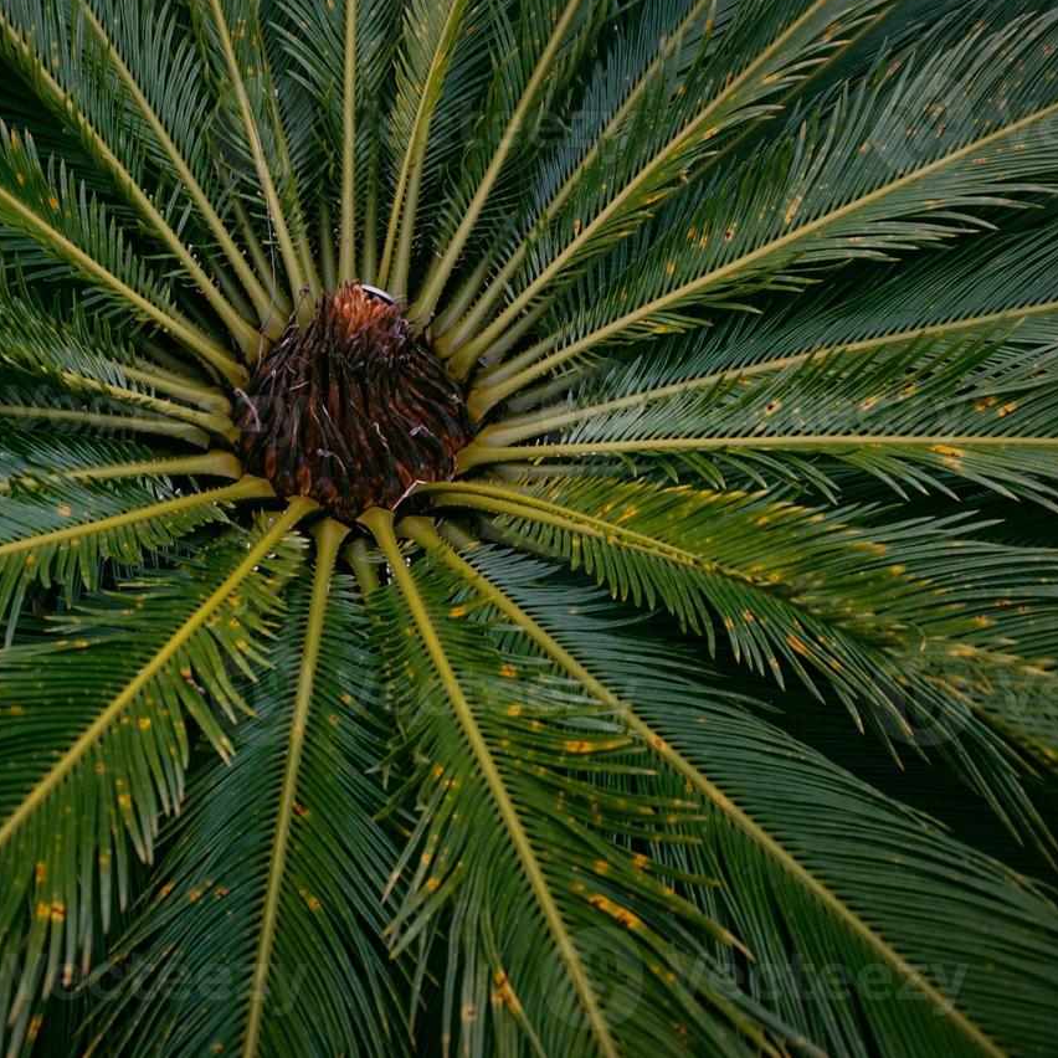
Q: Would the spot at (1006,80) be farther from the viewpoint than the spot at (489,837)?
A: Yes.
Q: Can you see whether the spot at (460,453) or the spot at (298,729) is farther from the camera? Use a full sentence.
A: Between the spot at (460,453) and the spot at (298,729), the more distant from the lens is the spot at (460,453).
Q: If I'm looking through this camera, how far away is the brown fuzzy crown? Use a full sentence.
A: The estimated depth of the brown fuzzy crown from the camera is 1.183 metres.
